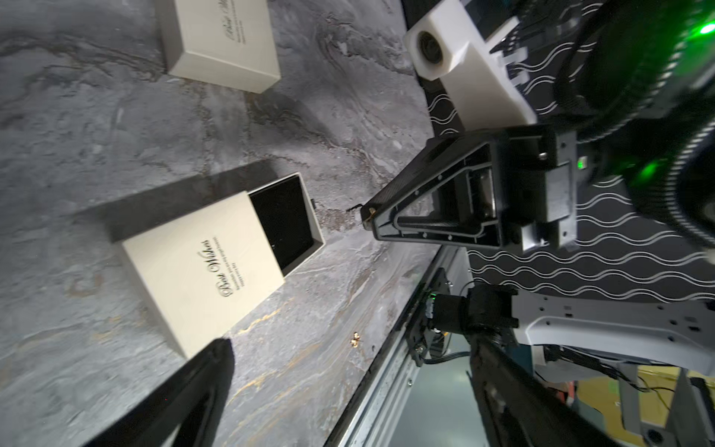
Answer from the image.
(1) Tell me the depth offset from the spot at (x=546, y=409) to the spot at (x=203, y=291). Reply in plain English.
Solution: Estimated 10.0 cm.
(2) What's the camera's distance to the spot at (x=372, y=75)? Reply in plain English.
Solution: Around 41.8 cm.
(3) Report the point-to-point distance between the spot at (x=203, y=291) and the spot at (x=330, y=419). Reply in plain English.
Solution: Roughly 22.0 cm in a straight line.
(4) Guess how far the spot at (x=287, y=230) is from the lens. Reply in plain English.
Solution: Around 23.2 cm.
